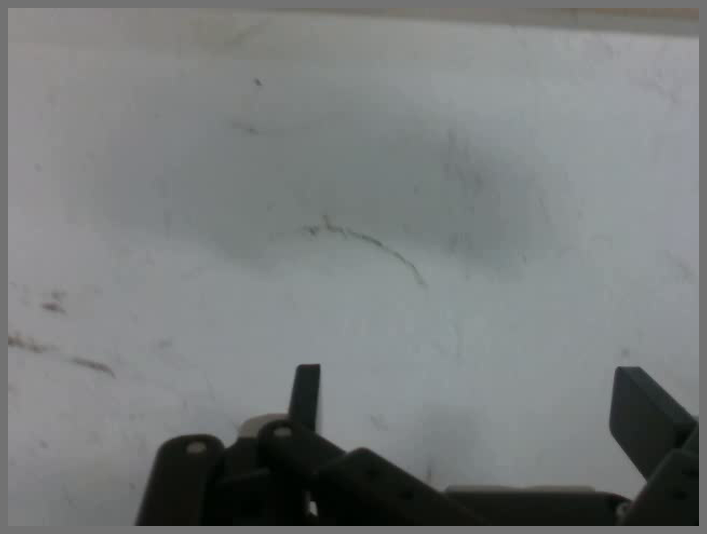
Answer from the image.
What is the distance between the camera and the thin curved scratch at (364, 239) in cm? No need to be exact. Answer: 25
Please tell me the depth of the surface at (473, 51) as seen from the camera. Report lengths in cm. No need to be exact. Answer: 25
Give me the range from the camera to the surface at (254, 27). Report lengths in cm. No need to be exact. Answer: 25
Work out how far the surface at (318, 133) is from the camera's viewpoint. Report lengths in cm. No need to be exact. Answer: 25
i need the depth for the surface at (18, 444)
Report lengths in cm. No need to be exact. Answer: 26
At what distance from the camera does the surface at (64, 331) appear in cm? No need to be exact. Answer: 25
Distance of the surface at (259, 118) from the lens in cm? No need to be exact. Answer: 25
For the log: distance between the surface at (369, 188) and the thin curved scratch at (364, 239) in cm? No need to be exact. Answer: 2
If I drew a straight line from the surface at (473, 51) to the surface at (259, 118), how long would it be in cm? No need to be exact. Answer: 8
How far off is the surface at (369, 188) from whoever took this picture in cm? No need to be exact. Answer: 25
